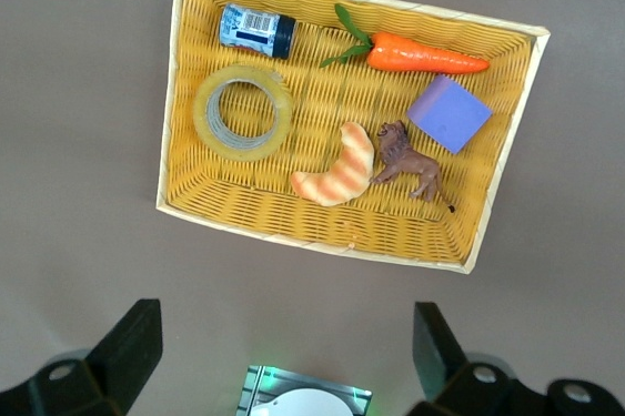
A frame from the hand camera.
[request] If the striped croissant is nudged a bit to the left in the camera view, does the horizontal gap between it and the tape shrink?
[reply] yes
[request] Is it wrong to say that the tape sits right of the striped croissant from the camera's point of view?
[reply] yes
